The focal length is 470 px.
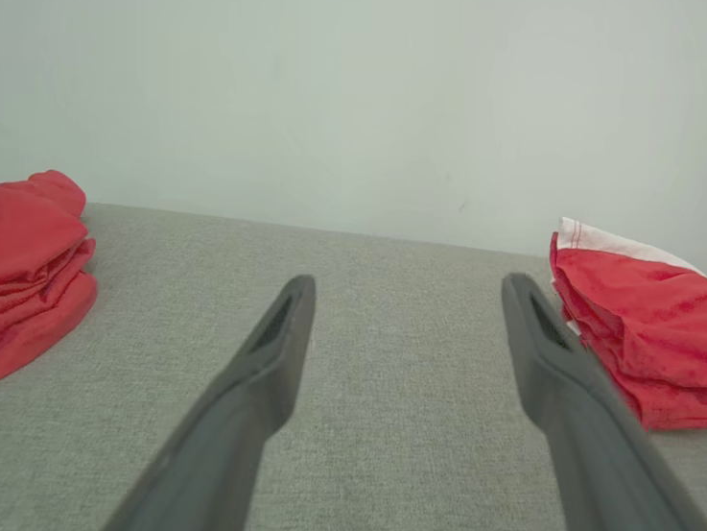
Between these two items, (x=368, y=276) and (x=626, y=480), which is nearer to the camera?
(x=626, y=480)

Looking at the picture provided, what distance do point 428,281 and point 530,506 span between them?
19.7 centimetres

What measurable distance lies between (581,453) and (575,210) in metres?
0.64

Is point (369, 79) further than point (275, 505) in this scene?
Yes

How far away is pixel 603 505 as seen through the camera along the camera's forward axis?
0.194 feet

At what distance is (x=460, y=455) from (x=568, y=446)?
0.586 ft

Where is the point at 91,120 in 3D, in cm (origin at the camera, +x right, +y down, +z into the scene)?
(-30.4, -16.9, 56.4)

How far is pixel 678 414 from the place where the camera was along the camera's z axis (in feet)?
0.83

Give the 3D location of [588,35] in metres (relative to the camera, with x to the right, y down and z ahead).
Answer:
(0.284, -0.280, 0.529)

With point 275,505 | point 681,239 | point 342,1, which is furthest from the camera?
point 681,239

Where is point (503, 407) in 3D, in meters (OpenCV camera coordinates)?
(0.085, 0.081, 0.264)

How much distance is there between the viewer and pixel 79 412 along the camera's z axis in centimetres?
23.3

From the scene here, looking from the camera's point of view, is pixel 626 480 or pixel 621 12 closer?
pixel 626 480

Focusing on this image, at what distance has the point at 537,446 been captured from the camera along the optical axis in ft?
0.80

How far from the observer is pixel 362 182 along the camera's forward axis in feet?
1.99

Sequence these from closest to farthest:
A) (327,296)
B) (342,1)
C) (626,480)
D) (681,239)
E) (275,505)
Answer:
(626,480) < (275,505) < (327,296) < (342,1) < (681,239)

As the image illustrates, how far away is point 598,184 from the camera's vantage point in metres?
0.62

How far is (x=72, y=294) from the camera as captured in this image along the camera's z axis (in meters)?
0.29

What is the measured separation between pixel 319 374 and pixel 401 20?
1.405 feet

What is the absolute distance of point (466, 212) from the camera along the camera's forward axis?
24.82 inches

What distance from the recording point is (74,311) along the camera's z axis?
0.28 meters

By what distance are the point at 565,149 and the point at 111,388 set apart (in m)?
0.57

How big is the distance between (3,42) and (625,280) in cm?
66.1
